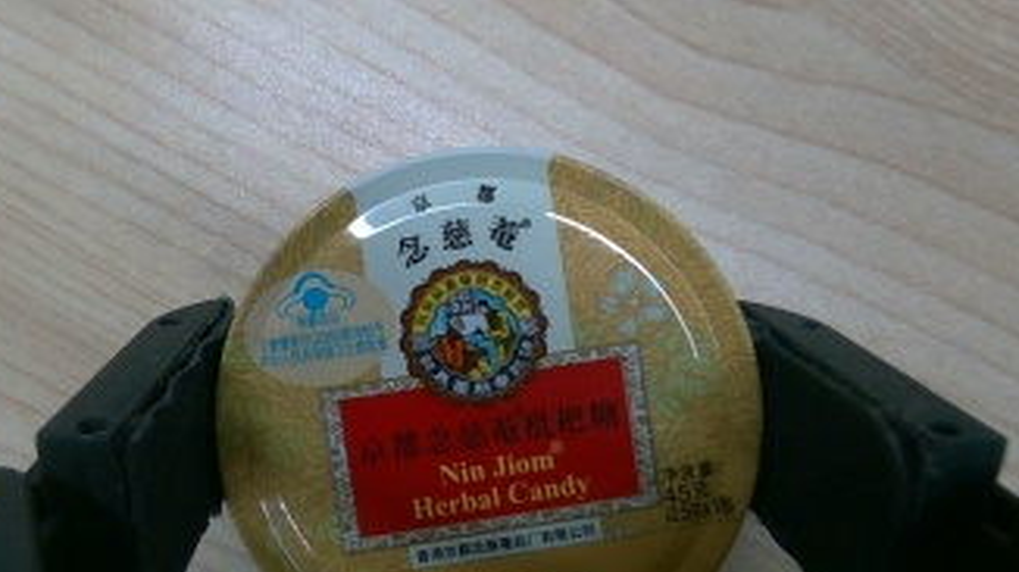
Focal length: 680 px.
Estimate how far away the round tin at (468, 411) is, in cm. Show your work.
True span ≈ 6.2 cm
Endpoints: (220, 411), (757, 411)
Span in pixels = 757 − 220 = 537 px
Depth = focal length × true span / span in pixels = 680 × 6.2 / 537 = 7.9 cm
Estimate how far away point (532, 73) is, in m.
0.111
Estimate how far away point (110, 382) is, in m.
0.072
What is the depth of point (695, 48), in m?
0.111
